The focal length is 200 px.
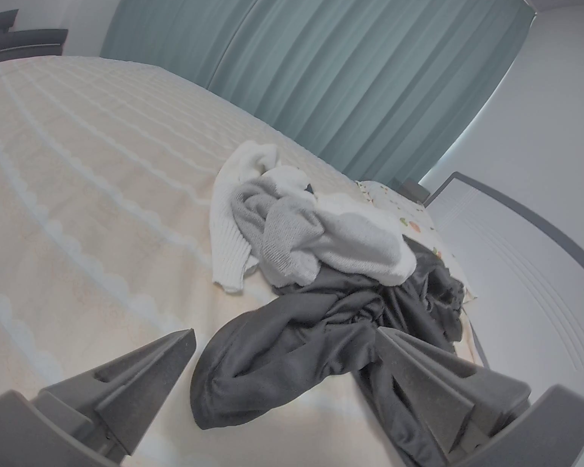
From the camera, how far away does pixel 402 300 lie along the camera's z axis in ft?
0.748

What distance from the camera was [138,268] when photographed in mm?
136

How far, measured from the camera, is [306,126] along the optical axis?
128.6 cm

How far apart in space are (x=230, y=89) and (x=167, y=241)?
152.8 cm

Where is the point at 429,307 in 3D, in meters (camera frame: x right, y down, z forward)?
(0.188, 0.099, 0.226)

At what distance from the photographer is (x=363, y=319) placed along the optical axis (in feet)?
0.671

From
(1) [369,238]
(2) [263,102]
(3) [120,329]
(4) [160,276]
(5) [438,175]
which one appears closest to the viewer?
(3) [120,329]

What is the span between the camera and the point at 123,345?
0.303 feet

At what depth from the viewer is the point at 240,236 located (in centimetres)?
20.6

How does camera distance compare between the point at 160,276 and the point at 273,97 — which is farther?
the point at 273,97

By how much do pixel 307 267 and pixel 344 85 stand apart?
140.9 cm

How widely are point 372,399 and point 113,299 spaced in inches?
10.24

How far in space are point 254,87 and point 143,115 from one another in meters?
1.162

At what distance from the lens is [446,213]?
33.89 inches

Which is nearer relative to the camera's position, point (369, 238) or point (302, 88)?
point (369, 238)

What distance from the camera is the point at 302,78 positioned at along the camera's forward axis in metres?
1.119

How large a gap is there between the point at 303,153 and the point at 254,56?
37.24 inches

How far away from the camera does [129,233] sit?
5.93 inches

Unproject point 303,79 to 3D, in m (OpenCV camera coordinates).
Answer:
(0.089, -1.039, 1.121)

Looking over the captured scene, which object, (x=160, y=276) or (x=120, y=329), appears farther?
(x=160, y=276)

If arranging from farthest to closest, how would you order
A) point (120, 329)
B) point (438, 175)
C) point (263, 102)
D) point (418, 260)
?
point (263, 102) → point (438, 175) → point (418, 260) → point (120, 329)

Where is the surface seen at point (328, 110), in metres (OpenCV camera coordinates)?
(0.257, -0.839, 1.207)

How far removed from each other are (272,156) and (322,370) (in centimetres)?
29.4
